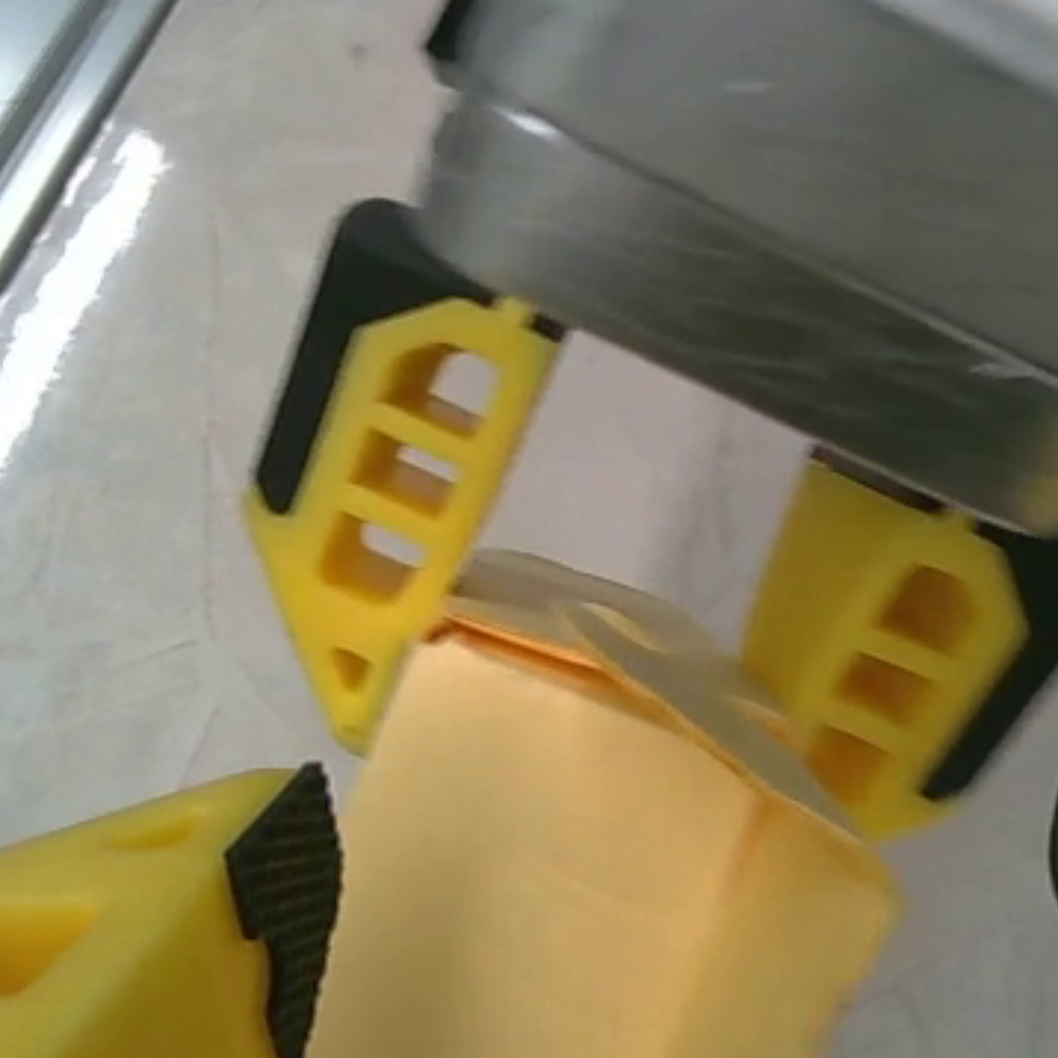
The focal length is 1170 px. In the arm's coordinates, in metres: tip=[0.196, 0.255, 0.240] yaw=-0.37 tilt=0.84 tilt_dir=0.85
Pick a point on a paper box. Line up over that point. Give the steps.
Paper box: pixel (607, 893)
Spot straight below the gripper: (610, 821)
Gap right in the image ≈ 0.000 m
Gap up in the image ≈ -0.006 m
Image right, in the arm's axes = (cos(yaw), sin(yaw)) = (cos(-0.37), sin(-0.37)) = (0.932, -0.362)
Image up, in the arm's axes = (-sin(yaw), cos(yaw)) = (0.362, 0.932)
Move = gap right × image right + gap up × image up = 0.000 × (0.932, -0.362) + (-0.006) × (0.362, 0.932) = (-0.002, -0.006) m
New position = tip + move = (0.196, 0.255) + (-0.002, -0.006) = (0.194, 0.249) m
Length of the move = √((-0.002)² + (-0.006)²) = 0.006 m
Lined up already (within 0.02 m)? 0.006 < 0.02, so yes
